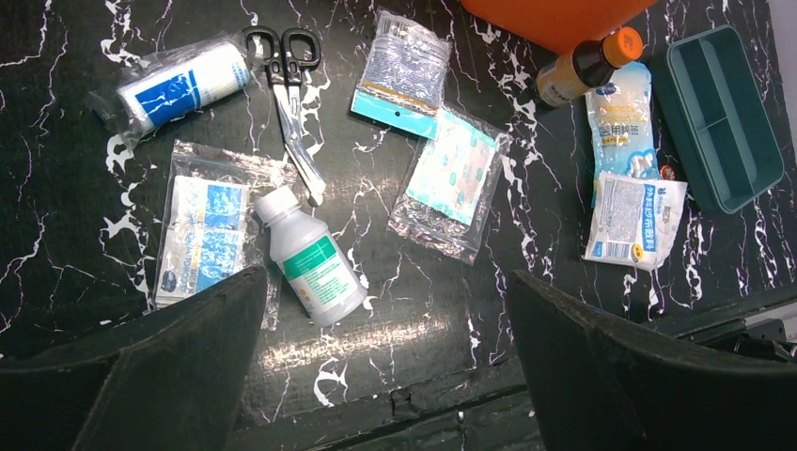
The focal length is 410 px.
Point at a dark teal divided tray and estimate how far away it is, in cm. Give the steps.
Pixel: (704, 82)
Endpoints: (688, 39), (746, 203)
Size in the image = √((746 - 688)² + (203 - 39)²) = 174 px
Actual size ≈ 21.8 cm
Depth = focal length × actual size / size in the image = 410 × 21.8 / 174 = 51.4 cm
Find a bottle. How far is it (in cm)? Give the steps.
Pixel: (305, 253)
Endpoints: (270, 192), (344, 316)
Size in the image = √((344 - 270)² + (316 - 192)²) = 144 px
Actual size ≈ 9.9 cm
Depth = focal length × actual size / size in the image = 410 × 9.9 / 144 = 28.2 cm
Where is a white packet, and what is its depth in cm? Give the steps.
Pixel: (637, 204)
Endpoints: (627, 265), (642, 180)
Size in the image = √((642 - 627)² + (265 - 180)²) = 86 px
Actual size ≈ 9.0 cm
Depth = focal length × actual size / size in the image = 410 × 9.0 / 86 = 42.9 cm
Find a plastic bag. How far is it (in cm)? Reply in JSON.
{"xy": [441, 209], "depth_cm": 36.3}
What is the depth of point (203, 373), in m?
0.100
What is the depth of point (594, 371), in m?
0.087
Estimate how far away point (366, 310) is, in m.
0.331
